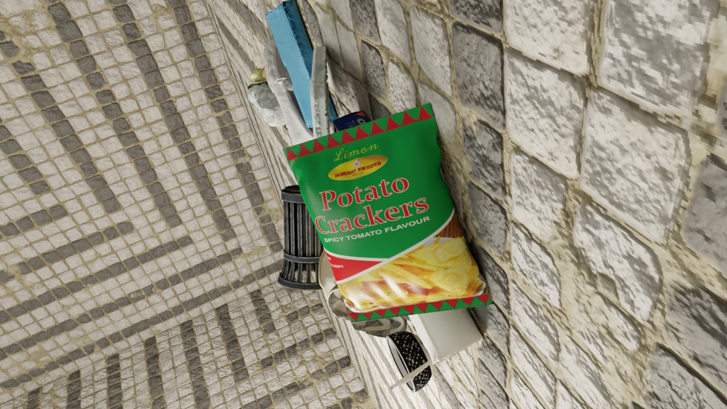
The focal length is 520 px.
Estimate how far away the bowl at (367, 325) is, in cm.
110.6
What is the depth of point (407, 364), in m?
1.01
